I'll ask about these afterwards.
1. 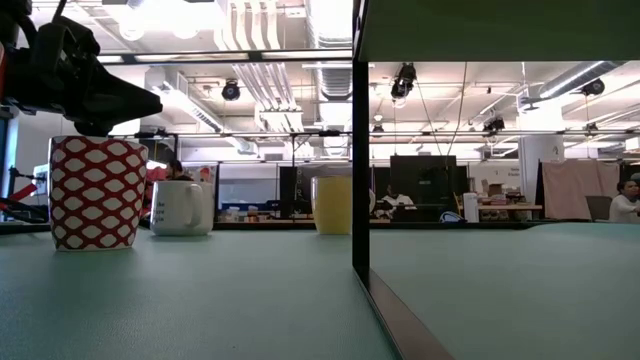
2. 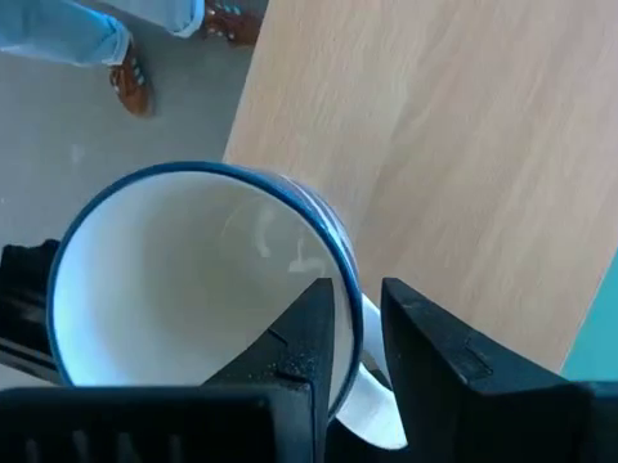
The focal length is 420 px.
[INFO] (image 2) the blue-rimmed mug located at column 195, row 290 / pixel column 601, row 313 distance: 34.8 cm
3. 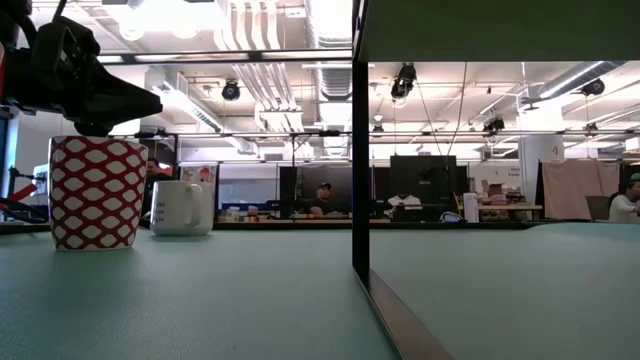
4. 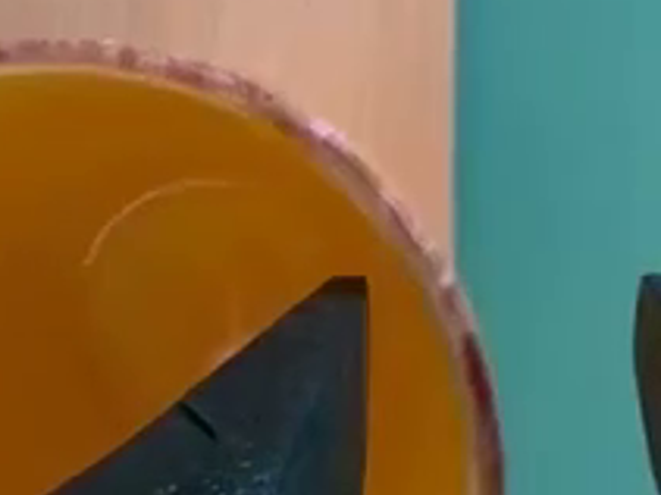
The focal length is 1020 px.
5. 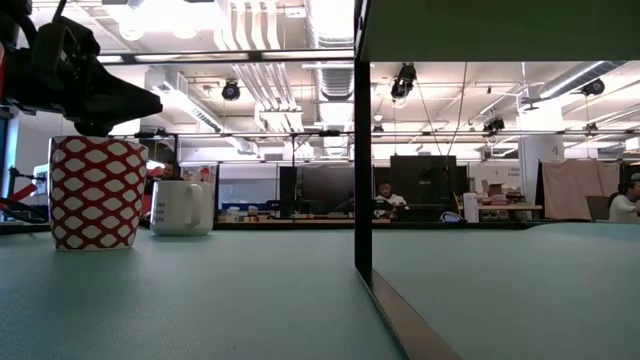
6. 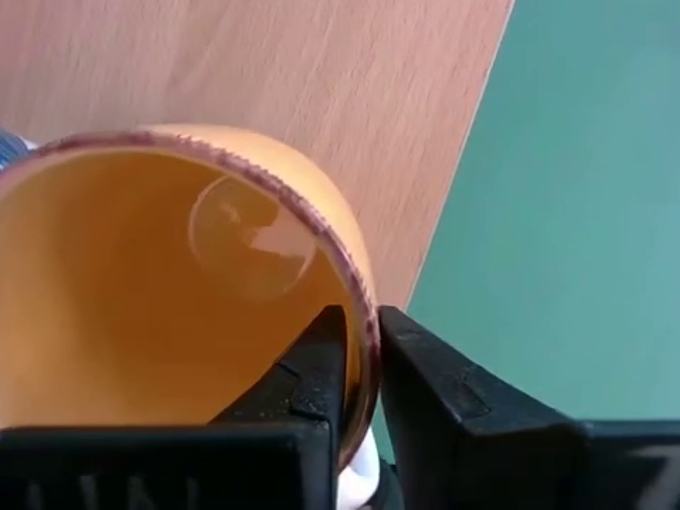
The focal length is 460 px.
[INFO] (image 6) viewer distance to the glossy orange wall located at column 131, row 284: 13.9 cm
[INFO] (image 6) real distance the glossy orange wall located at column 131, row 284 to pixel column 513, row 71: 29.7 cm
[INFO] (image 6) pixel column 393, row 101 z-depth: 18.8 cm
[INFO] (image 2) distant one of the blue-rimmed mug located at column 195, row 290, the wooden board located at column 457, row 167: the wooden board
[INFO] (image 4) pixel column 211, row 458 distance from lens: 6.9 cm
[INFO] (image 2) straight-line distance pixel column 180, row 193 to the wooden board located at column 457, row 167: 13.6 cm
